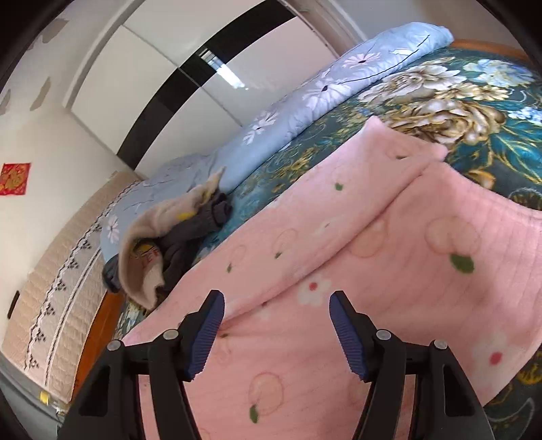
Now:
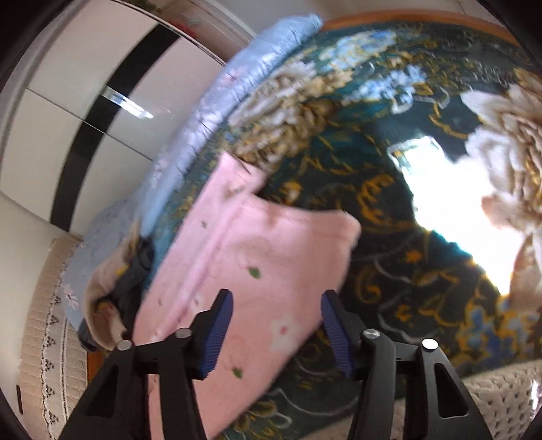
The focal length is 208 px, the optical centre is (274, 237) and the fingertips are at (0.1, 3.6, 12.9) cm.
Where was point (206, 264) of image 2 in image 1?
[349, 234]
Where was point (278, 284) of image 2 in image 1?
[500, 288]
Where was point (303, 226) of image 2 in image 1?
[524, 222]
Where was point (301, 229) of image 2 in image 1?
[523, 225]
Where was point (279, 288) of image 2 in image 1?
[500, 293]
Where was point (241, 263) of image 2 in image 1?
[436, 245]
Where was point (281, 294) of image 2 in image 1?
[501, 303]
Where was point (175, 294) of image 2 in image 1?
[265, 266]
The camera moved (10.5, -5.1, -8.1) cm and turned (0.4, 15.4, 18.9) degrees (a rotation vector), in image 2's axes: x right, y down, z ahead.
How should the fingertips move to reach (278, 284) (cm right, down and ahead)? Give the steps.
In image 1: (500, 288)
Lens distortion: too large to triangulate
Depth ≈ 18.3 cm
Right of the camera ≈ 0.4 cm
Down from the camera ≈ 4.3 cm
From the fingertips = (right, down, depth) - fingertips = (0.4, 4.3, 18.3) - (0.1, 3.6, 12.9) = (0.3, 0.7, 5.4) cm
Between the fingers? no
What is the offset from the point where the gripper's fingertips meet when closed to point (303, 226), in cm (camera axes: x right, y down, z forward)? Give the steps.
In image 1: (524, 222)
Lens distortion: too large to triangulate
Depth ≈ 19.0 cm
Right of the camera = (x - centre x) × depth / focal length = (303 - 274) × 19.0 / 208 = 2.6 cm
Down from the camera = (y - centre y) × depth / focal length = (226 - 237) × 19.0 / 208 = -1.0 cm
From the fingertips = (right, down, depth) - fingertips = (2.6, -1.0, 19.0) - (0.1, 3.6, 12.9) = (2.5, -4.6, 6.1) cm
Between the fingers? no
